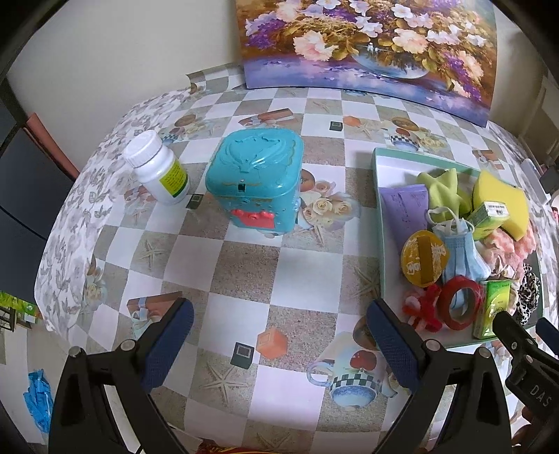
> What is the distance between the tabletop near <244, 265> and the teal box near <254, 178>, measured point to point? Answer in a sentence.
The distance from the tabletop near <244, 265> to the teal box near <254, 178> is 3.9 inches.
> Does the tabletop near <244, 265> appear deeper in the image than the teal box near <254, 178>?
yes
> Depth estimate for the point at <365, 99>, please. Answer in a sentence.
Measured from the camera, the point at <365, 99> is 13.1 inches away.
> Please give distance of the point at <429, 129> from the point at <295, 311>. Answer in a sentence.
The direct distance between the point at <429, 129> and the point at <295, 311> works out to 15.3 inches.
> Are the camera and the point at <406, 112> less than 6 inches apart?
no
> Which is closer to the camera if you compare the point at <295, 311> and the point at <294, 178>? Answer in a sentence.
In the depth comparison of the point at <295, 311> and the point at <294, 178>, the closer one is the point at <294, 178>.
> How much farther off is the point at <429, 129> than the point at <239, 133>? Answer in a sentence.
The difference in camera distance, the point at <429, 129> minus the point at <239, 133>, is 3.7 inches.
